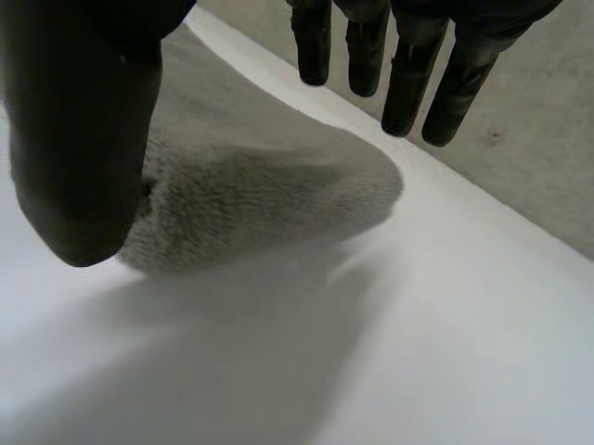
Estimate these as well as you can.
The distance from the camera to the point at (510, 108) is 53.5 cm.
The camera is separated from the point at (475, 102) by 55.7 cm.
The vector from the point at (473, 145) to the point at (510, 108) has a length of 7.0 cm.
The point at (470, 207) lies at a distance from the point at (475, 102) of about 18.9 cm.
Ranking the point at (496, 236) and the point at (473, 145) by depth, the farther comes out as the point at (473, 145).
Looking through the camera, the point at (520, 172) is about 54.5 cm away.
